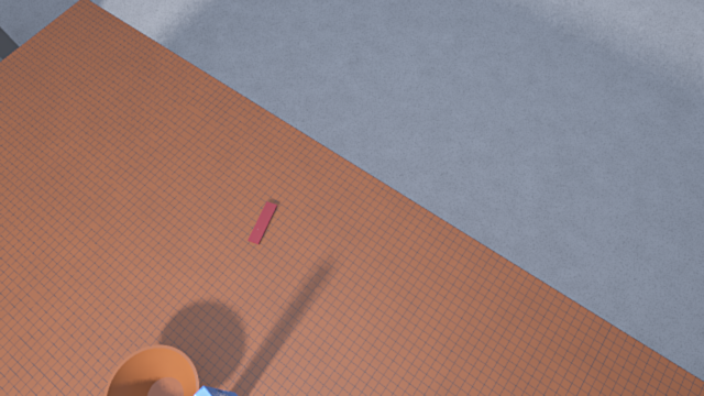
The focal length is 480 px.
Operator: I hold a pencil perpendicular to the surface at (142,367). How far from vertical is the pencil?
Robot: 54 deg
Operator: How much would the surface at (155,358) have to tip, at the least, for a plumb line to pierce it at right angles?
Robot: 55 deg
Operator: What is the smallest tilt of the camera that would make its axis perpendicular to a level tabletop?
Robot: 25 deg
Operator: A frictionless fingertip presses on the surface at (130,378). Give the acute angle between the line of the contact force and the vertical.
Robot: 54 deg
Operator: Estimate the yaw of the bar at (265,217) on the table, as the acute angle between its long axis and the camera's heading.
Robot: 25 deg
